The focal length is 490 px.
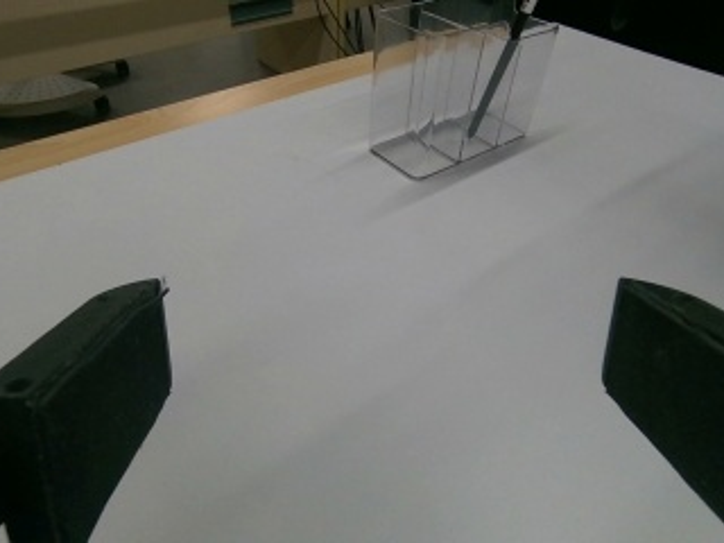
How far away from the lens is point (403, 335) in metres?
0.254

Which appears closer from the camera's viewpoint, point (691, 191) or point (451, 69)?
point (451, 69)

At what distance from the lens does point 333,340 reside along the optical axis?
0.819 feet

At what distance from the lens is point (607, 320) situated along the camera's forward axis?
268mm

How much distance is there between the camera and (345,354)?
0.799 feet

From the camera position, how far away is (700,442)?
0.247ft

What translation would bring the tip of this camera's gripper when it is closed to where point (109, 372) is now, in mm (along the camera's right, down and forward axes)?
(-40, 7, -44)

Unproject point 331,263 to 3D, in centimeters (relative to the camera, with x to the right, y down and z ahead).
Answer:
(-1.9, -0.5, 29.2)

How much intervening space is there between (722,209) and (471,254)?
18.9cm

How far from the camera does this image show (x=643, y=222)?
0.334 meters

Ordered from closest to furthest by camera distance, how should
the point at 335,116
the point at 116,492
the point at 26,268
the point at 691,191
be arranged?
the point at 116,492, the point at 26,268, the point at 691,191, the point at 335,116

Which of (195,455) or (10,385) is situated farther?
(195,455)

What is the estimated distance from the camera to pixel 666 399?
82 mm

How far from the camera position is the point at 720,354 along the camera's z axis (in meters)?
0.070

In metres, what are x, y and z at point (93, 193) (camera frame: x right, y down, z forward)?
(-0.189, -0.055, 0.335)

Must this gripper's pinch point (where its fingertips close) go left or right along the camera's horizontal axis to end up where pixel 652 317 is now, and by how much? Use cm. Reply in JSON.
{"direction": "right", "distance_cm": 4.4}

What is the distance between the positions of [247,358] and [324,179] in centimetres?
16.3

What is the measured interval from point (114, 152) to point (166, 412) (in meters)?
0.248

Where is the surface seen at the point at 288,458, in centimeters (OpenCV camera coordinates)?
(-3.1, 7.8, 20.3)

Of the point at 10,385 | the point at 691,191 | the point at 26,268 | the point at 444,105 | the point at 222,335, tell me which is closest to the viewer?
the point at 10,385

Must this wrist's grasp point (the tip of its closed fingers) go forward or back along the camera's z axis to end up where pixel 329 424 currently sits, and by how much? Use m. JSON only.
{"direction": "forward", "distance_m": 0.101}

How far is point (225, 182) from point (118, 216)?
7.6cm

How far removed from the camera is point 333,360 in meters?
0.240

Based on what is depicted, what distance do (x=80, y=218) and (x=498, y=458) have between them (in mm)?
288

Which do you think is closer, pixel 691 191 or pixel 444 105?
pixel 444 105

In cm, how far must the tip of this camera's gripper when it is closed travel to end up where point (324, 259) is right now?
18.3

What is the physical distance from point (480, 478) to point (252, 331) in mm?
127
